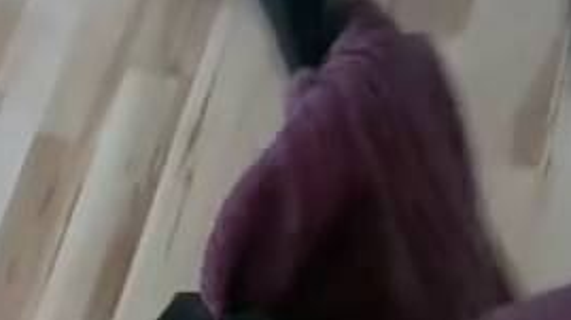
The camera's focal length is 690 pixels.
[request] Which is at less depth: point (37, 278) or the maroon hat at pixel (370, 208)?
[reply] The maroon hat at pixel (370, 208).
[request] between point (24, 90) and point (429, 81) which is further from camera
[reply] Point (24, 90).
[request] is point (202, 119) behind point (419, 204) depth-wise
[reply] Yes.
[request] When you look at this photo, can you tell me which of the two, point (77, 117) or point (332, 249), is positioned farther away from the camera that took it?
[reply] Point (77, 117).
